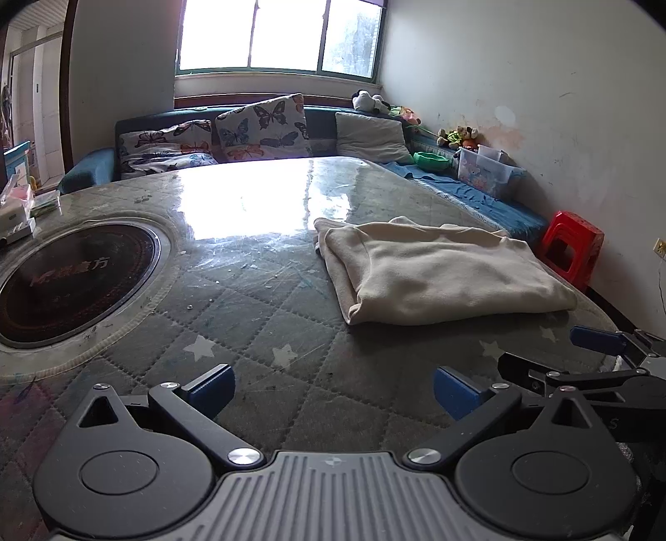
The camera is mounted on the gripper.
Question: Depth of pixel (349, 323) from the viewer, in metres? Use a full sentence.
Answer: The z-distance from the camera to pixel (349, 323) is 0.226 m.

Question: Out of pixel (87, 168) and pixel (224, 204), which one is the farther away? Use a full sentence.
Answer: Of pixel (87, 168) and pixel (224, 204), the one farther from the camera is pixel (87, 168).

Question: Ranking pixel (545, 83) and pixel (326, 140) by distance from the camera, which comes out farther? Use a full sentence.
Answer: Of pixel (545, 83) and pixel (326, 140), the one sitting further away is pixel (326, 140).

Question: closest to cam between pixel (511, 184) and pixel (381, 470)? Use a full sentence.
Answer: Of pixel (511, 184) and pixel (381, 470), nearest the camera position is pixel (381, 470).

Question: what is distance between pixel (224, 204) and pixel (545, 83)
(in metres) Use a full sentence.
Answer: The actual distance between pixel (224, 204) and pixel (545, 83) is close to 2.215 m.

